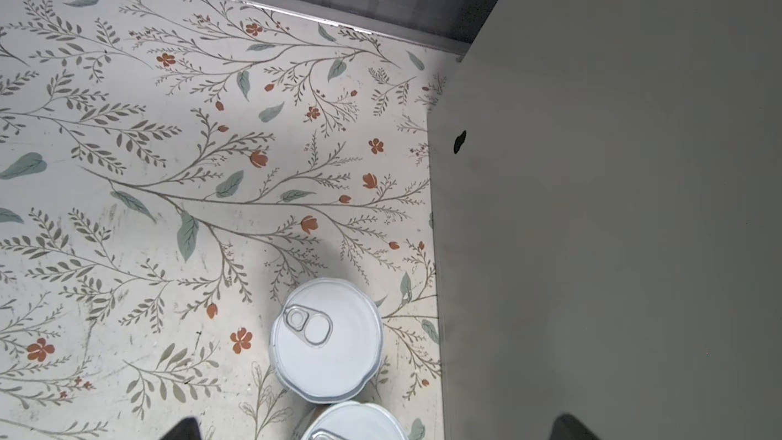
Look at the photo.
Tell me the width of the pale-lidded can at (325, 343) in the real world.
7.4 centimetres or so.

